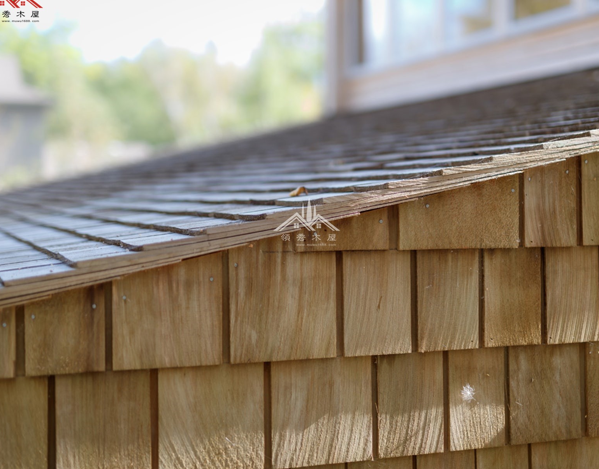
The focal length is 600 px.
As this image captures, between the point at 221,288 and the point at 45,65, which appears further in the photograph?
the point at 45,65

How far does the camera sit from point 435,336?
1.96m

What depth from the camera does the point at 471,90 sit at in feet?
19.9

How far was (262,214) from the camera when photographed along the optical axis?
1.68 meters

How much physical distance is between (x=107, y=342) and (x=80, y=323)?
0.09 meters

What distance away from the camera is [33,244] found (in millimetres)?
2238

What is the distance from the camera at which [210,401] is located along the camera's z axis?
5.81ft

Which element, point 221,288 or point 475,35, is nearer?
point 221,288

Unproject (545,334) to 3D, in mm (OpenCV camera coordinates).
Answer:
(848, 346, 2065)

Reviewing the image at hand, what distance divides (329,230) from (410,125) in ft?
9.00

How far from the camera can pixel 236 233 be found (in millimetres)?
1626

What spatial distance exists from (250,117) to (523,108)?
31329mm

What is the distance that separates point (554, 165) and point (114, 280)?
4.85 feet

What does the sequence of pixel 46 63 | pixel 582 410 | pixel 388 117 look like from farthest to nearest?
1. pixel 46 63
2. pixel 388 117
3. pixel 582 410

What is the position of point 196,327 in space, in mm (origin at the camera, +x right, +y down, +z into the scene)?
(-296, 267, 1728)

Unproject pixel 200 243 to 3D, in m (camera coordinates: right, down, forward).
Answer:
(-0.26, 0.02, 1.60)

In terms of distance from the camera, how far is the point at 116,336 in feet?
5.41

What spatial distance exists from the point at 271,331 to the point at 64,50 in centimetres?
3128

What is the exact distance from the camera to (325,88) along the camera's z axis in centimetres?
856

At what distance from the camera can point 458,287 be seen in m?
1.97

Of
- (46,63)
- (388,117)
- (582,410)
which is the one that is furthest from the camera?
(46,63)

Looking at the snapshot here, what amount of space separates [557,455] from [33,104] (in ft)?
84.7

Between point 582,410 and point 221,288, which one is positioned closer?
point 221,288
